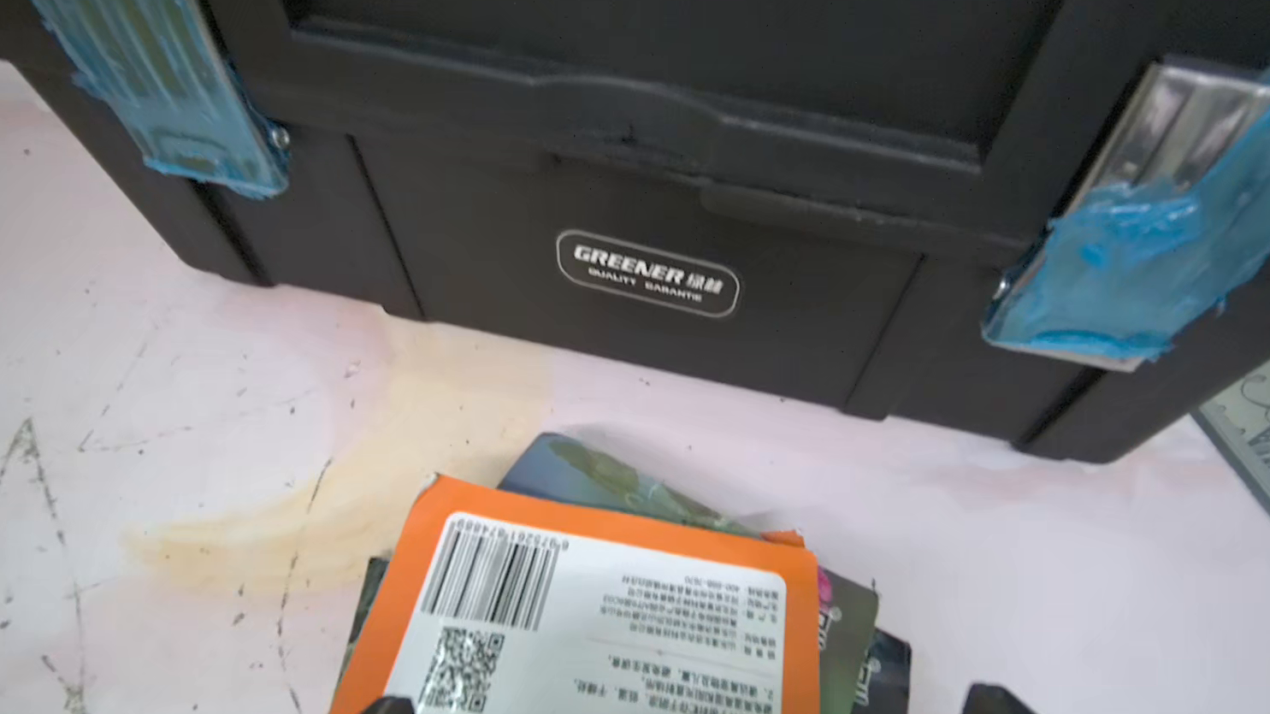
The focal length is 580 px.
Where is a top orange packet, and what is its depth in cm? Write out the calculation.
Pixel: (597, 648)
Edge pixels: (334, 697), (818, 697)
Size in pixels = 818 - 334 = 484 px
Actual size ≈ 11.5 cm
Distance = focal length × actual size / size in pixels = 580 × 11.5 / 484 = 13.8 cm
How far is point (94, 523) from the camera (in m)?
0.179
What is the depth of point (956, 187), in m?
0.135
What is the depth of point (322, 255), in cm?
21.1
